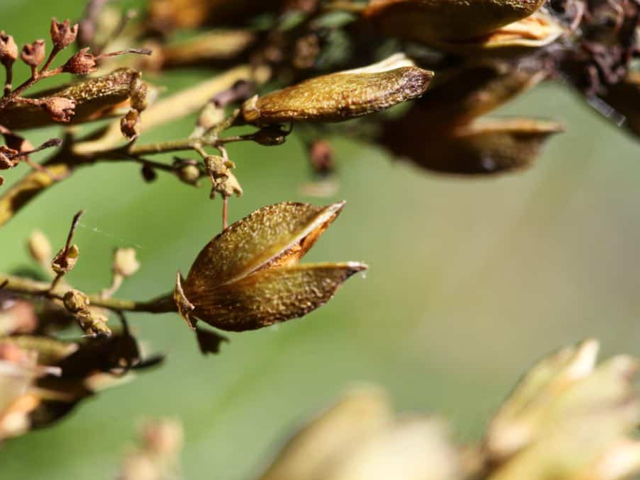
**Question:** Give me the range from the camera to the spot at column 413, row 132. Report lengths in centimeters.
**Answer:** about 12.7 cm

**Question:** From this vantage point, how far off is the thin stem at column 95, row 299, in centimeters?
**Answer:** about 10.1 cm

**Question:** Work out how far the dried seed pod at column 341, row 95 is from the camera's viewpoint. Report lengths in centimeters.
**Answer:** about 9.8 cm

**Question:** Range to the spot at column 484, row 40, in centimeters?
**Answer:** about 10.6 cm

**Question:** What's the as-the-crow-flies distance from the dried seed pod at column 341, row 95 to the thin stem at column 95, row 299, in centimeters?
**Answer:** about 2.3 cm

**Question:** What depth would a depth sensor at the camera report for the spot at column 626, row 7, in centimeters?
**Answer:** about 11.3 cm

